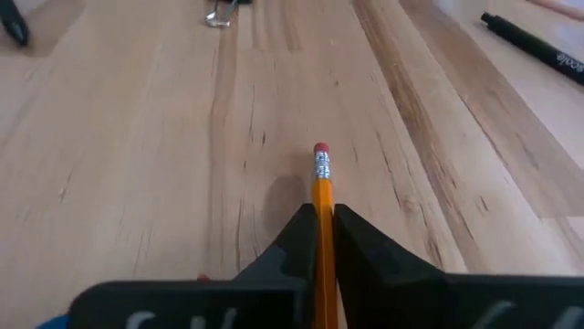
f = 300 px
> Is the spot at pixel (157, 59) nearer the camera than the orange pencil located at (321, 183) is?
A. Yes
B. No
B.
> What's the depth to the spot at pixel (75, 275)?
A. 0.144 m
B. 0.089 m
B.
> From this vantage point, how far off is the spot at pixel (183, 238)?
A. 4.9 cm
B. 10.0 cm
B.
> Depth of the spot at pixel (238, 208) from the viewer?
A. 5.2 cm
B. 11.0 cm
B.
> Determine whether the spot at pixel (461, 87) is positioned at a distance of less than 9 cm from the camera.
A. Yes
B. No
B.
